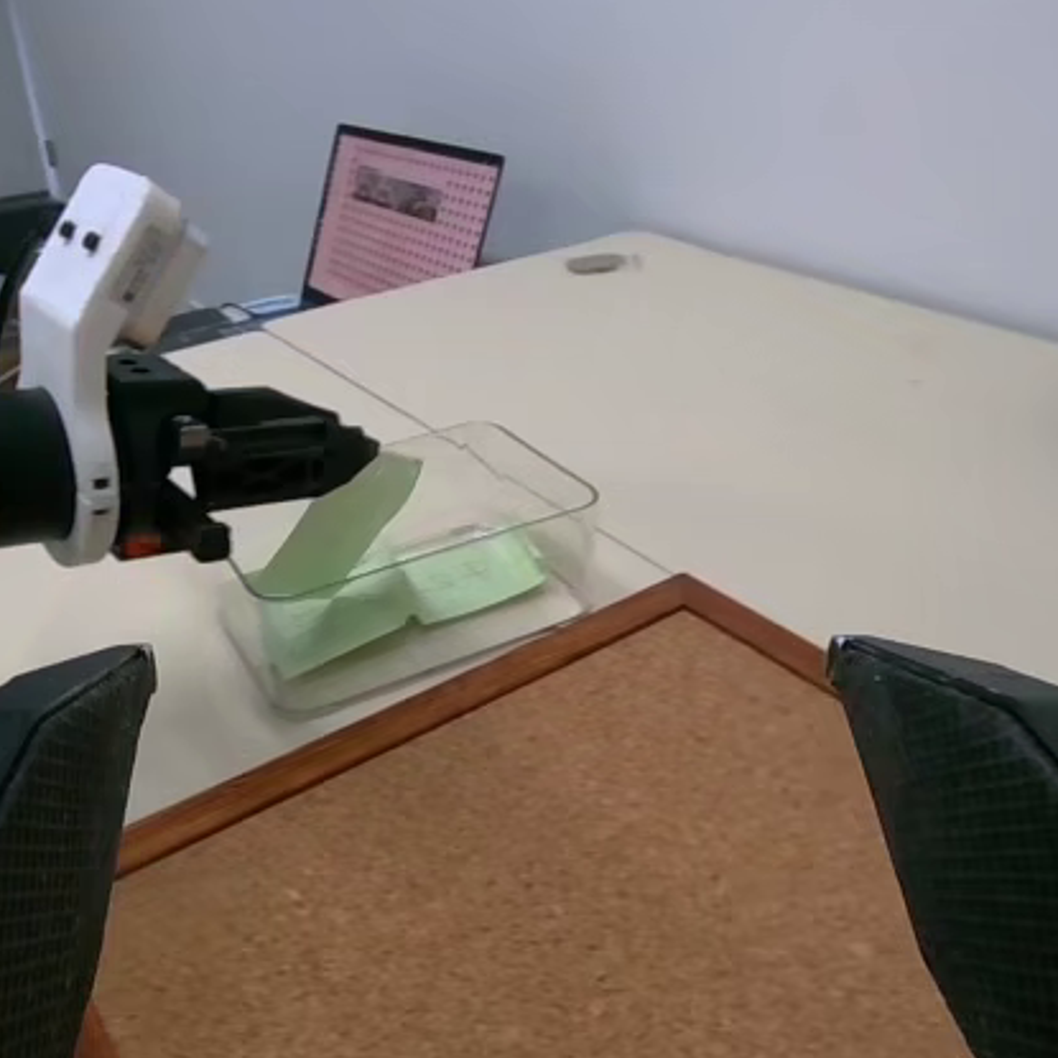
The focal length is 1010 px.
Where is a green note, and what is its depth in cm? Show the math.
Pixel: (340, 526)
Edge pixels: (286, 595), (395, 457)
Apparent size = sqrt((395 - 286)^2 + (595 - 457)^2) = 176 px
Physical size ≈ 7.0 cm
Distance = focal length * physical size / apparent size = 1010 * 7.0 / 176 = 40.2 cm
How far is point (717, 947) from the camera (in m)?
0.268
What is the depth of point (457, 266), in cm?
94.9
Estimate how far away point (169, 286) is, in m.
0.293
